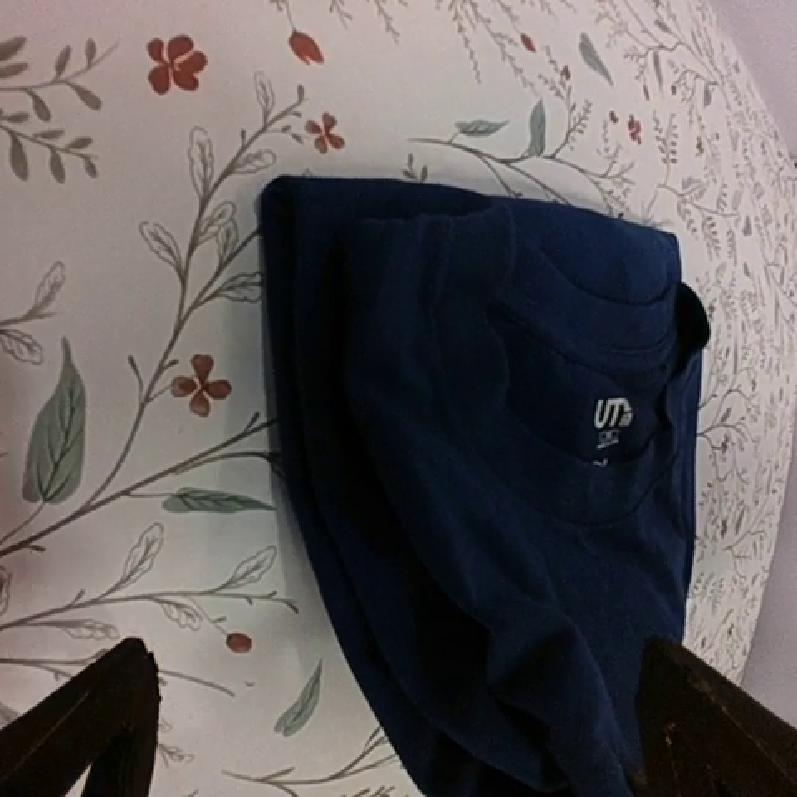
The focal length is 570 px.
What is the forward (approach-axis) distance from the jaw tips to the navy garment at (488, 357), in mm?
88 millimeters
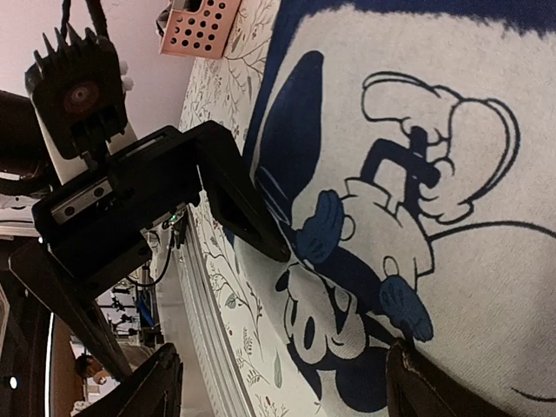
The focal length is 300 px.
What is the forward (approach-axis) distance from the jaw tips to the pink basket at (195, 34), in mm?
320 millimeters
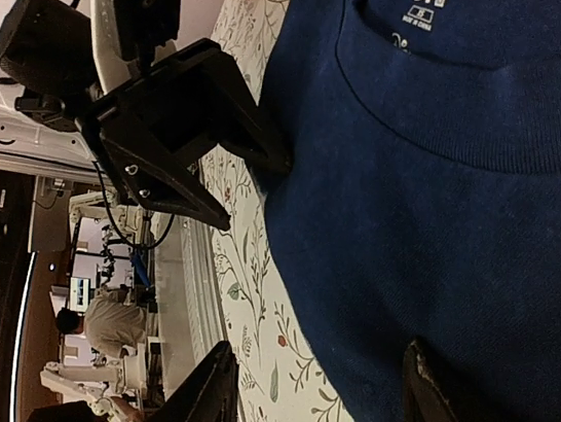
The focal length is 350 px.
What is the forward (approach-axis) distance from the jaw tips to the navy fabric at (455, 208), in mm?
11 millimeters
